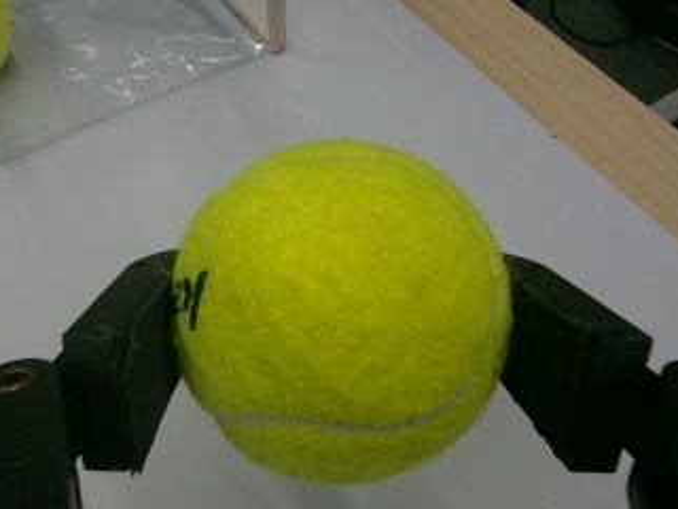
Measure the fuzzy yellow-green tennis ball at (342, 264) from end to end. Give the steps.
Actual size: about 6.0 cm
Edges: (342, 141), (342, 482)
Size in the image = 482 - 141 = 341 px
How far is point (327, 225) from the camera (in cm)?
7.4
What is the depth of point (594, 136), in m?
0.28
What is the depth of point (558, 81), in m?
0.30
